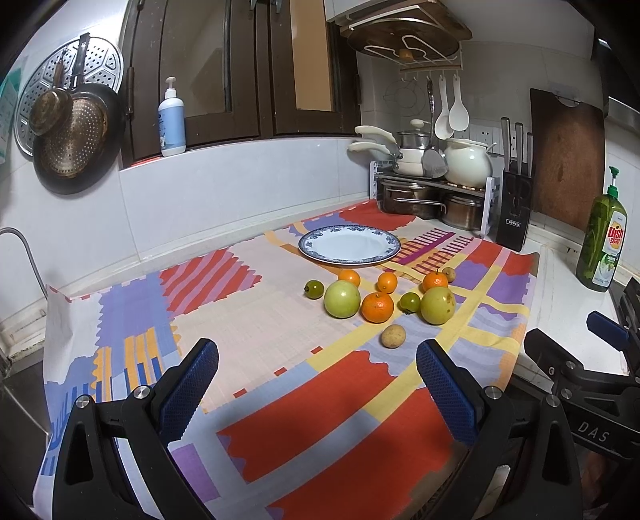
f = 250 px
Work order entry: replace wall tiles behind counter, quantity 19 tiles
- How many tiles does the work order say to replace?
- The work order says to replace 19 tiles.
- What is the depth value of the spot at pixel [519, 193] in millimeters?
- Estimated at 420 mm.
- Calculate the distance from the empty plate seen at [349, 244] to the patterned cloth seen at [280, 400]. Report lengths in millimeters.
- Estimated: 392 mm.
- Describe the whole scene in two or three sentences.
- A kitchen counter is covered by a colourful patterned cloth holding a plate and a scattering of fruit. Pots, utensils, a knife block and a green pump bottle stand around it, and pans hang on the tiled wall to the left. Black gripper jaws with blue pads reach in from the bottom and right edges.
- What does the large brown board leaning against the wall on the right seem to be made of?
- Wood
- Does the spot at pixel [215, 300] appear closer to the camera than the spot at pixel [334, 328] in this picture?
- No.
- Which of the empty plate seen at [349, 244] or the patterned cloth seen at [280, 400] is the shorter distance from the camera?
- The patterned cloth is closer to the camera.
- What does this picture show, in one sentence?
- It shows a kitchen worktop with fruit and a plate on a bright cloth, seen between black gripper arms.
